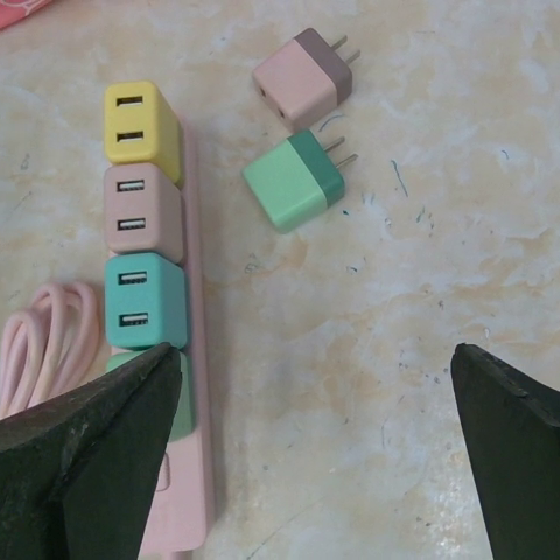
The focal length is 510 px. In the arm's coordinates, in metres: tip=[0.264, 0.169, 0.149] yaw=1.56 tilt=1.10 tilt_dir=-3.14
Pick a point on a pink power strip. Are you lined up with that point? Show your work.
Pink power strip: pixel (179, 519)
Spot straight below the gripper: (329, 377)
Offset right in the picture ~ -0.071 m
Offset up in the picture ~ -0.070 m
Picture right, in the arm's axes = (cos(yaw), sin(yaw)) = (cos(1.56), sin(1.56)) = (0.011, 1.000)
Picture up, in the arm's axes = (-sin(yaw), cos(yaw)) = (-1.000, 0.011)
Move = offset right * picture right + offset up * picture up = -0.071 * (0.011, 1.000) + (-0.070) * (-1.000, 0.011) = (0.069, -0.072) m
Goal = tip + move = (0.264, 0.169) + (0.069, -0.072) = (0.333, 0.097) m
Length of the move = sqrt(0.069**2 + (-0.072)**2) = 0.100 m
Lined up (within 0.02 m)? 0.100 >= 0.02, so no
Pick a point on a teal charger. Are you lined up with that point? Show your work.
Teal charger: pixel (145, 279)
Spot straight below the gripper: (329, 377)
Offset right in the picture ~ -0.078 m
Offset up in the picture ~ 0.037 m
Picture right, in the arm's axes = (cos(yaw), sin(yaw)) = (cos(1.56), sin(1.56)) = (0.011, 1.000)
Picture up, in the arm's axes = (-sin(yaw), cos(yaw)) = (-1.000, 0.011)
Move = offset right * picture right + offset up * picture up = -0.078 * (0.011, 1.000) + 0.037 * (-1.000, 0.011) = (-0.038, -0.078) m
Goal = tip + move = (0.264, 0.169) + (-0.038, -0.078) = (0.226, 0.091) m
Length of the move = sqrt((-0.038)**2 + (-0.078)**2) = 0.087 m
Lined up (within 0.02 m)? 0.087 >= 0.02, so no
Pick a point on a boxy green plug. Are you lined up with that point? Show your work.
Boxy green plug: pixel (296, 181)
Spot straight below the gripper: (329, 377)
Offset right in the picture ~ -0.018 m
Offset up in the picture ~ 0.103 m
Picture right, in the arm's axes = (cos(yaw), sin(yaw)) = (cos(1.56), sin(1.56)) = (0.011, 1.000)
Picture up, in the arm's axes = (-sin(yaw), cos(yaw)) = (-1.000, 0.011)
Move = offset right * picture right + offset up * picture up = -0.018 * (0.011, 1.000) + 0.103 * (-1.000, 0.011) = (-0.103, -0.017) m
Goal = tip + move = (0.264, 0.169) + (-0.103, -0.017) = (0.161, 0.152) m
Length of the move = sqrt((-0.103)**2 + (-0.017)**2) = 0.104 m
Lined up (within 0.02 m)? 0.104 >= 0.02, so no
